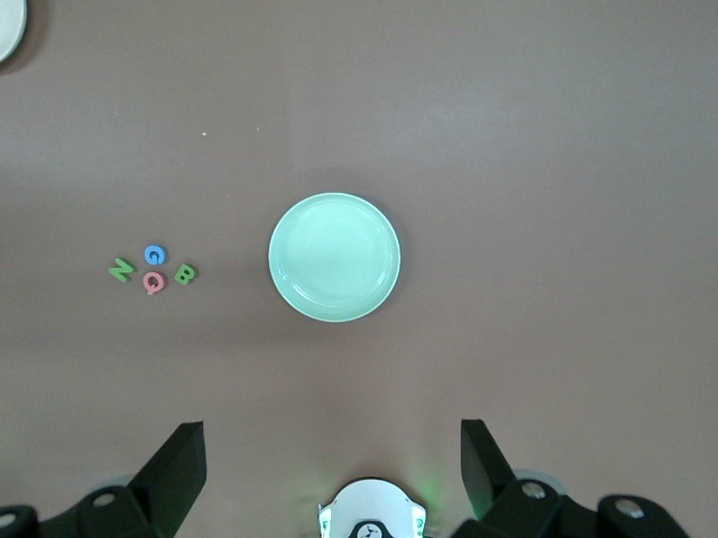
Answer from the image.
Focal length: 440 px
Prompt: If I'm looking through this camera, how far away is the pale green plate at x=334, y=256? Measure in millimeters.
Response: 677 mm

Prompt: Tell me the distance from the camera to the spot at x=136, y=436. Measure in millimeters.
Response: 758 mm

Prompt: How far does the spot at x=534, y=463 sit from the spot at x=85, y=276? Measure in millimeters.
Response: 817 mm

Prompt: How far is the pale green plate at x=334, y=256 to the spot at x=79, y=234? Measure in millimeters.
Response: 411 mm

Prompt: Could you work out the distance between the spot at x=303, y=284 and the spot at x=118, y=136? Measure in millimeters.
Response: 359 mm

